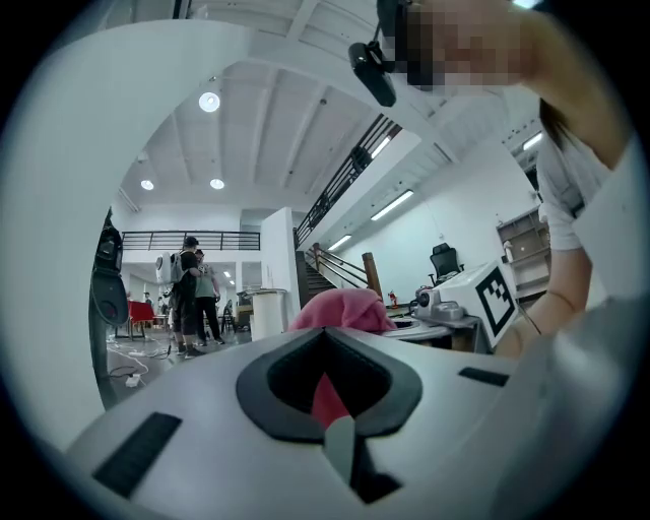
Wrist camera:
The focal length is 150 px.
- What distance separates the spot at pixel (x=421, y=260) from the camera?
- I'd estimate 10 ft.
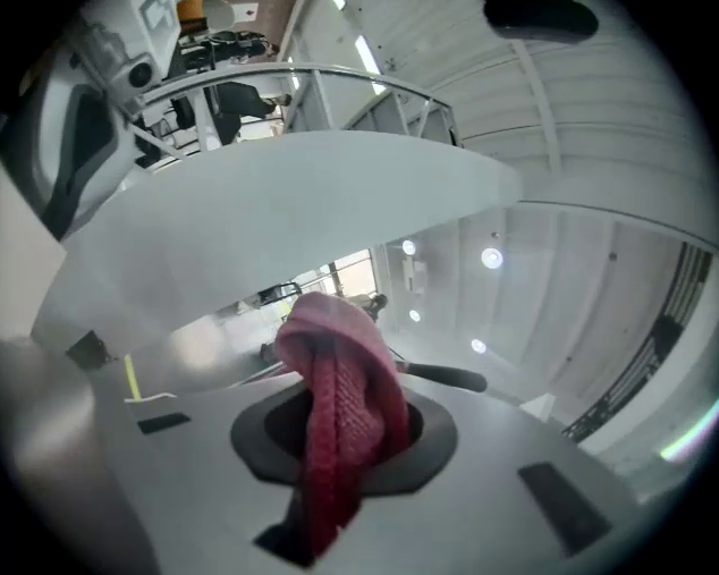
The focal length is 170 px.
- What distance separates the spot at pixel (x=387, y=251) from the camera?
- I'd estimate 24 ft.
